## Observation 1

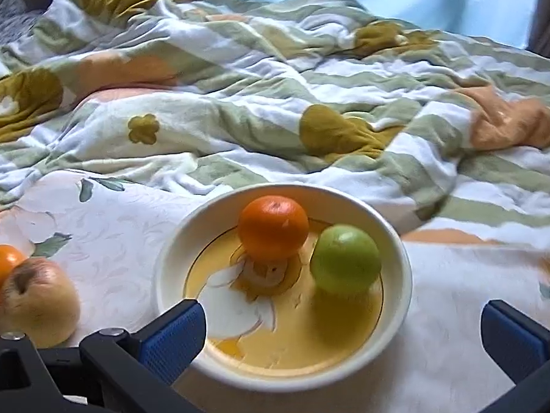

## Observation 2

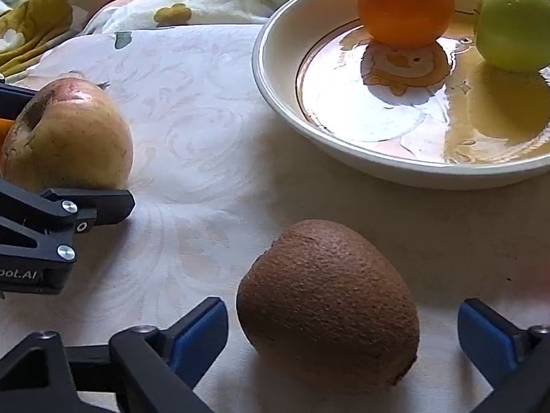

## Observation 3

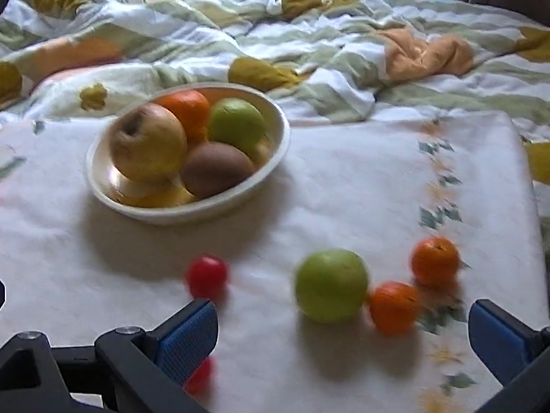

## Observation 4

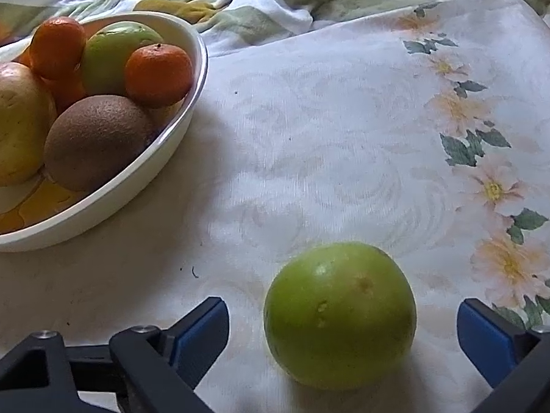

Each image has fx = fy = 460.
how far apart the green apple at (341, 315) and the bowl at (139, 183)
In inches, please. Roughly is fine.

5 in

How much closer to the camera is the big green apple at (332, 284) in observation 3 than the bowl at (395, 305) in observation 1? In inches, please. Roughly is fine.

2 in

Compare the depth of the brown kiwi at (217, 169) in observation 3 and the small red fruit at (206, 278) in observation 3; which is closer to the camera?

The small red fruit

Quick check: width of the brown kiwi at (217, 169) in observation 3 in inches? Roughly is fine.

2 in

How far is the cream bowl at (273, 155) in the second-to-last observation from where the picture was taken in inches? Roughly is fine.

16 in

